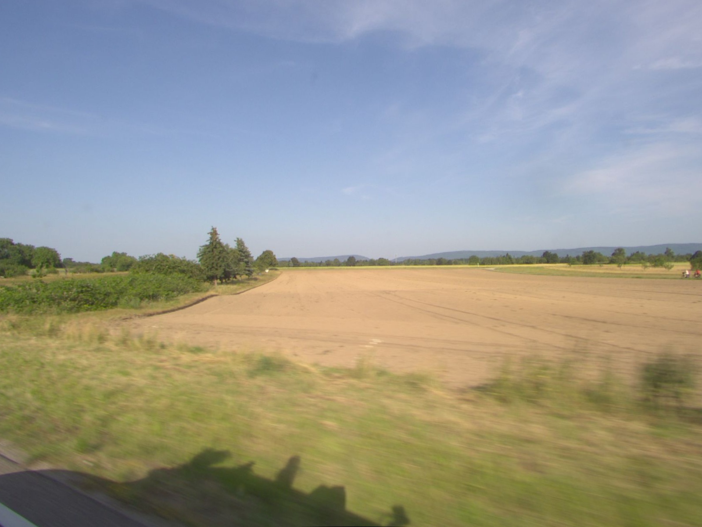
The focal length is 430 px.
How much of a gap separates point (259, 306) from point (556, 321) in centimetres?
1956

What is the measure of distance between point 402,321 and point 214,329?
26.0 ft

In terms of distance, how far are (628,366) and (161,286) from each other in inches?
1368

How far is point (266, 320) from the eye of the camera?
20602 mm

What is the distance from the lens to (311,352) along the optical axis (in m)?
11.8

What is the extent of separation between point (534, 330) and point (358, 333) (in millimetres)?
6226

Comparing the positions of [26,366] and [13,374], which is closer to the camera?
[13,374]

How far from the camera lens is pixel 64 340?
40.0ft

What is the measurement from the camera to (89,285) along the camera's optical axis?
26278mm

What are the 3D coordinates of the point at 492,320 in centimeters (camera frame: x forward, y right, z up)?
(1853, 609, -237)

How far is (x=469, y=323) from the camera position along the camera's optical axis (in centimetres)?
1726

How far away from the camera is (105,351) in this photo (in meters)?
9.91

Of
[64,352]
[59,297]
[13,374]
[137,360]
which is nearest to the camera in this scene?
[13,374]

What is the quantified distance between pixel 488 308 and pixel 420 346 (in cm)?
1356

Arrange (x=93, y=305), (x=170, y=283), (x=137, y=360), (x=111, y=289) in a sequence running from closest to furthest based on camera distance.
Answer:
1. (x=137, y=360)
2. (x=93, y=305)
3. (x=111, y=289)
4. (x=170, y=283)

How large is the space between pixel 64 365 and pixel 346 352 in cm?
636

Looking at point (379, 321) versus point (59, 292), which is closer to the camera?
point (379, 321)

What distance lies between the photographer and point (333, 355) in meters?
11.3

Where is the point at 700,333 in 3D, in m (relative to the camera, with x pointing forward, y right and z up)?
(13.40, 10.96, -2.11)

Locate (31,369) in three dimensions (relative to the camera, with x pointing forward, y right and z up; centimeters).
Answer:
(729, -541, -172)

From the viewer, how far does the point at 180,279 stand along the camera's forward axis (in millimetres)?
41020

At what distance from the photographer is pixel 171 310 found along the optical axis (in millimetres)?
29217

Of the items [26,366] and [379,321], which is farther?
[379,321]
